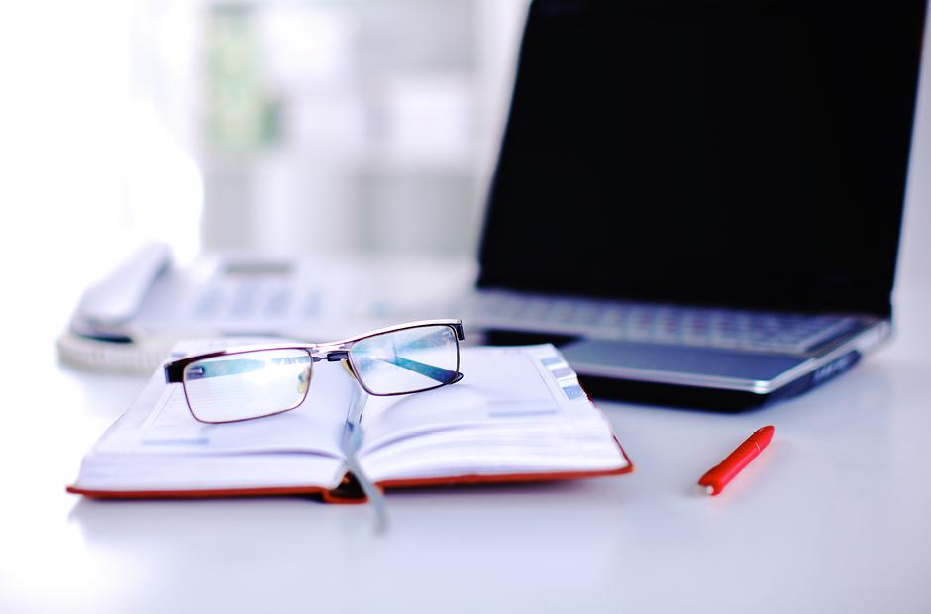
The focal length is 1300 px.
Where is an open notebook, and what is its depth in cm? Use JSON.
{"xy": [393, 448], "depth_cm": 61.3}
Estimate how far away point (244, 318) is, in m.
0.955
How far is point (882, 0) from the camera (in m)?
0.951
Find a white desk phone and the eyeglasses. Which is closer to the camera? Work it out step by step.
White desk phone: at (228, 302), depth ≈ 97.6 cm
Eyeglasses: at (292, 370), depth ≈ 66.0 cm
Depths: 66.0 < 97.6
Answer: eyeglasses
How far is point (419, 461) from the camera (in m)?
0.605
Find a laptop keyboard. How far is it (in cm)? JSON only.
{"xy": [656, 323], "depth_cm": 90.7}
